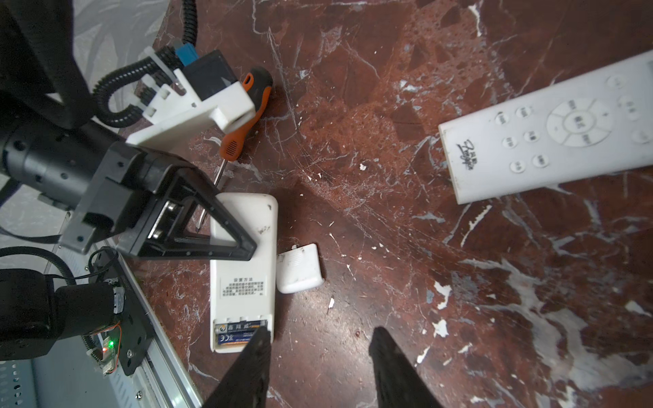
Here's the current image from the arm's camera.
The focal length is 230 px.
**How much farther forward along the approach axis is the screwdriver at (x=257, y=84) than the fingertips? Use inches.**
The screwdriver at (x=257, y=84) is 8.2 in ahead.

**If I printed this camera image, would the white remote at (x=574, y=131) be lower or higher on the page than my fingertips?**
The white remote at (x=574, y=131) is higher in the camera image.

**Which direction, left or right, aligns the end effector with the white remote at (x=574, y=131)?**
Should be right.

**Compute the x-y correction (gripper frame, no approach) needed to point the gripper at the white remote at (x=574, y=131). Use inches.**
It's 5.7 in to the right and 2.6 in up in the gripper's frame.

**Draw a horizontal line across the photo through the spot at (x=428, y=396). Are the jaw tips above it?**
Yes.

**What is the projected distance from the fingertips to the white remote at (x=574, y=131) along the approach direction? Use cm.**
Approx. 6.9 cm.

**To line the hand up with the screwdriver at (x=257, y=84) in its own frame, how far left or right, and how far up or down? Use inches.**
Aligning the claw with the screwdriver at (x=257, y=84) in the gripper's own frame takes 2.4 in to the left and 3.4 in up.

